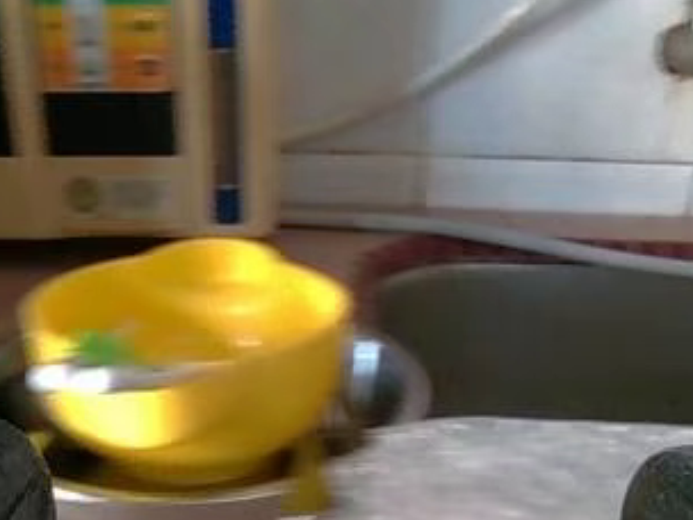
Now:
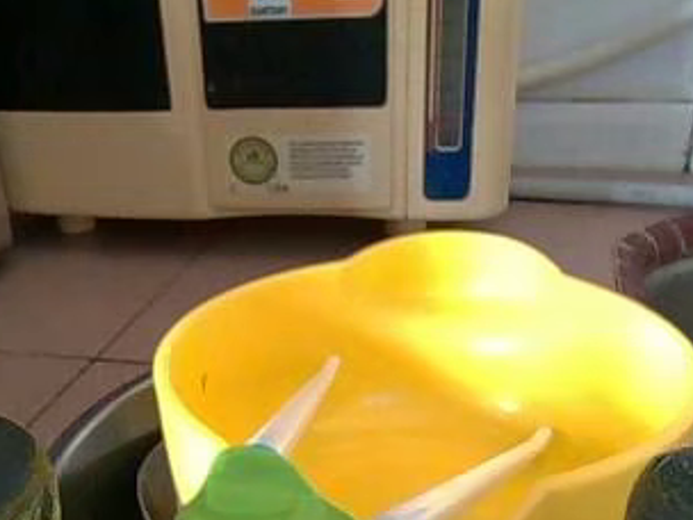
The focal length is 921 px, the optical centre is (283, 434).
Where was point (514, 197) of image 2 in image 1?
[283, 224]
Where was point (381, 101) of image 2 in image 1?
[178, 152]
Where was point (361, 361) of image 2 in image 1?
[158, 318]
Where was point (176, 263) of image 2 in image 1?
[23, 274]
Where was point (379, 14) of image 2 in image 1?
[174, 90]
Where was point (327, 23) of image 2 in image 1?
[135, 96]
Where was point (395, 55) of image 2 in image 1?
[187, 120]
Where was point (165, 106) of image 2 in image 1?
[10, 153]
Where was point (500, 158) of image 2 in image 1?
[267, 194]
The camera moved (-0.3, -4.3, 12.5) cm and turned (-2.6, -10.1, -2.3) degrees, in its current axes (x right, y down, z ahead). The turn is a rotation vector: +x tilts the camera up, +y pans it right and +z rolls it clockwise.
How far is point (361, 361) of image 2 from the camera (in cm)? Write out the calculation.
Match in image 1: (158, 318)
Lens distortion: small
Without the rotation = (158, 318) rotated by (2.6, 10.1, 2.3) degrees = (326, 275)
Parallax in y = 275 − 361 = -86 px
Pixels from centre = 275 − 434 = -159 px
Depth = (focal length × move down − pixels from centre × move ahead) ÷ parallax = (921 × (-4.3) − (-159) × 12.5) ÷ (-86) = (-3960.3 − (-1987.5)) ÷ (-86) = -1972.8 ÷ (-86) = 22.9 cm
